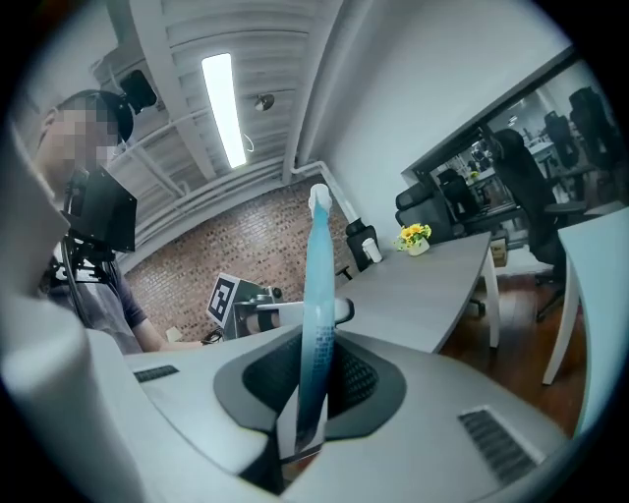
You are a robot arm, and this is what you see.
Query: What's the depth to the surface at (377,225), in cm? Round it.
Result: 213cm
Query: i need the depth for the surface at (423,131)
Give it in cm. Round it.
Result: 96cm
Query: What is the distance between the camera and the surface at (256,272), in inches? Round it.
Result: 85in
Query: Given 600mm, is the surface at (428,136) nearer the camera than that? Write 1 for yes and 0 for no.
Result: 0
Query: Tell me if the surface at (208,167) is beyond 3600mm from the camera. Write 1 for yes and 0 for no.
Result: 0
